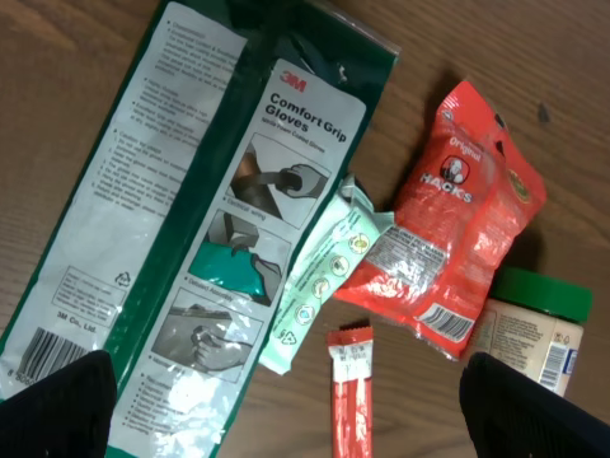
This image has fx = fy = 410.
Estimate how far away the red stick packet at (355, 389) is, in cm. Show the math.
Real size ≈ 2.9 cm
Edge pixels: (331, 389), (371, 389)
Apparent size = 371 − 331 = 40 px
Depth = focal length × real size / apparent size = 410 × 2.9 / 40 = 29.7 cm
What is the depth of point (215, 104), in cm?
23.2
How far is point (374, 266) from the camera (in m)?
0.266
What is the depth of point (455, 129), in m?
0.269
